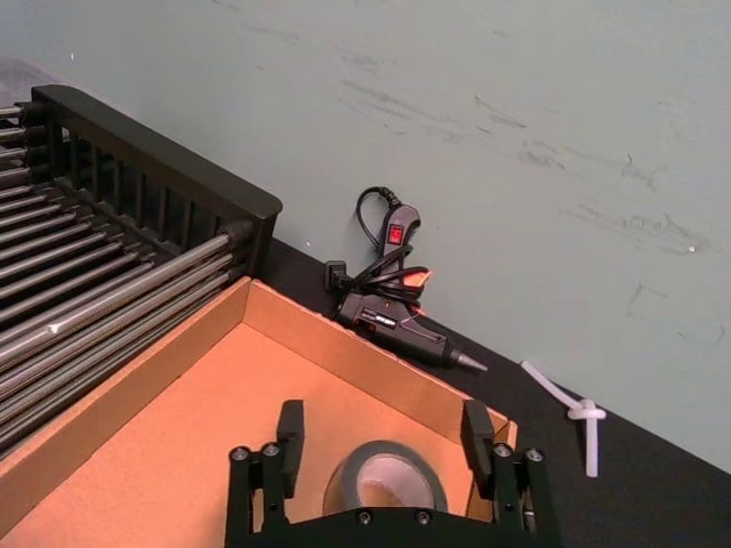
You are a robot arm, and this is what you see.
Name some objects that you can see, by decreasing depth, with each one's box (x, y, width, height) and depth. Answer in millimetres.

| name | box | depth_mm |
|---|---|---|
| black soldering iron | [326, 187, 161, 184] | 346 |
| white knotted cord | [521, 361, 86, 116] | 344 |
| gray tape roll | [323, 441, 124, 74] | 244 |
| cardboard box | [0, 280, 479, 268] | 228 |

